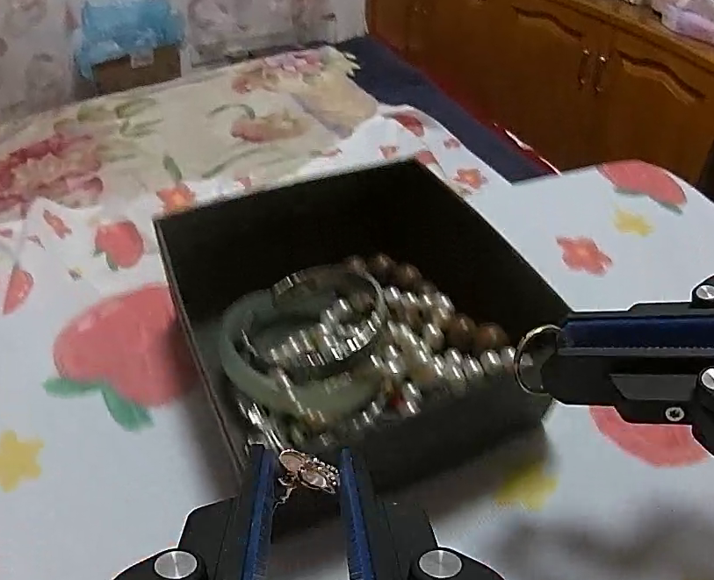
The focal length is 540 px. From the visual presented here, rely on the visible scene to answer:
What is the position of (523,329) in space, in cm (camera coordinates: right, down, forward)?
(6.8, 1.5, 21.1)

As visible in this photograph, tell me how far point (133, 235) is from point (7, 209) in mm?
335

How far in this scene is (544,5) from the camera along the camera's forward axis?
4.406 feet

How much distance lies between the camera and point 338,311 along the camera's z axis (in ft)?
0.755

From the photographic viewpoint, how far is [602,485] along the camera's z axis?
197 mm

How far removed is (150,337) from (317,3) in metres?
2.036

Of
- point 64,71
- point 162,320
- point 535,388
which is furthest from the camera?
point 64,71

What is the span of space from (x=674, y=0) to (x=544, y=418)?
1513 millimetres

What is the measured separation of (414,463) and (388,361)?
4.3cm

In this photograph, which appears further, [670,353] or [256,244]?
[256,244]

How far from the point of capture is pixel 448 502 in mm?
191

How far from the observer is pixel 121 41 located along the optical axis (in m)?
1.573

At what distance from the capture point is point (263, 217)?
0.777 ft

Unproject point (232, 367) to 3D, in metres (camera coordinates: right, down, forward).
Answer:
(-0.048, 0.029, 0.201)

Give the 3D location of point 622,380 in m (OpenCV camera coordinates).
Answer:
(0.069, 0.022, 0.127)

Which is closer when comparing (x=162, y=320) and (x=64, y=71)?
(x=162, y=320)

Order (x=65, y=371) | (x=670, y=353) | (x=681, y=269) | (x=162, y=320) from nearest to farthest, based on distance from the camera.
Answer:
(x=670, y=353), (x=65, y=371), (x=162, y=320), (x=681, y=269)

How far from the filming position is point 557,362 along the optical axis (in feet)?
0.457

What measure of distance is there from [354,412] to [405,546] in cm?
11.6

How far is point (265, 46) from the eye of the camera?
1.935 meters

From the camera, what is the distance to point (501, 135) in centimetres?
103.4

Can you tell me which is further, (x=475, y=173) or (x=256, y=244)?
(x=475, y=173)

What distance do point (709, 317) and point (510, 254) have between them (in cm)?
9.5
